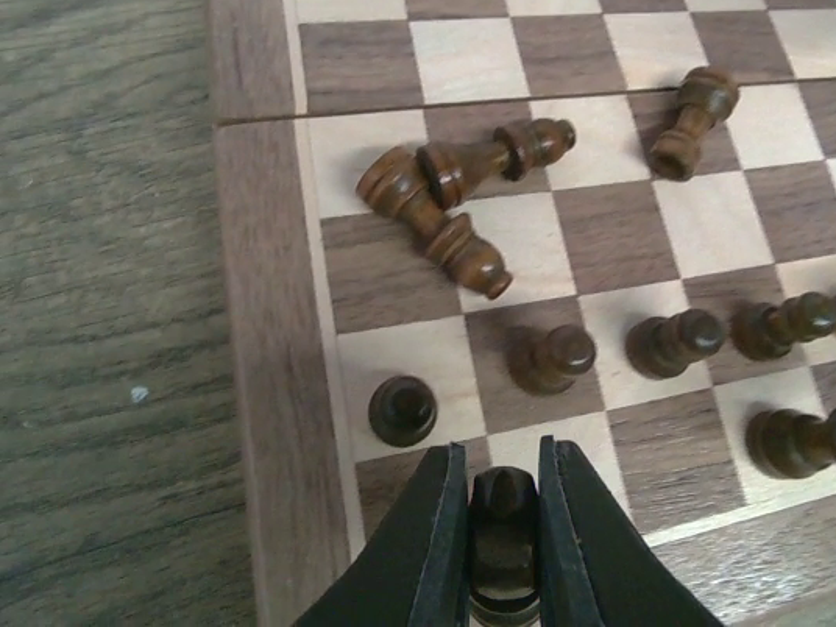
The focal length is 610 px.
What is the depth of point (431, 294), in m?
0.15
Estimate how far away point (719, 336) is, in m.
0.14
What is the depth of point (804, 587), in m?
0.15
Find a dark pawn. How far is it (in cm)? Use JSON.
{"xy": [662, 345], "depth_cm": 14.4}
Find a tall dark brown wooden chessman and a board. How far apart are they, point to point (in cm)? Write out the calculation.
Tall dark brown wooden chessman: at (392, 186), depth ~ 14.2 cm
Board: at (409, 33), depth ~ 17.5 cm
Gap in the image plane ~ 4.8 cm
Depth gap = 17.5 - 14.2 = 3.3 cm
Straight-line distance = sqrt(gap in the image plane**2 + depth gap**2) = sqrt(4.8**2 + 3.3**2) = 5.8 cm
